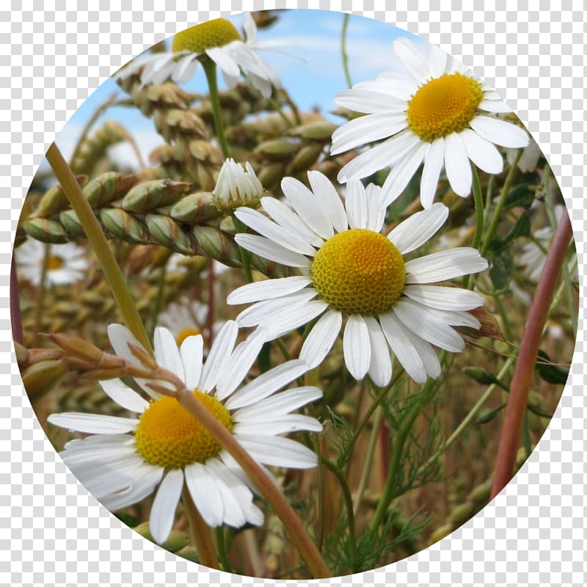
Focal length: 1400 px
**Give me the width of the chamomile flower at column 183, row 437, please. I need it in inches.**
Around 0.9 in

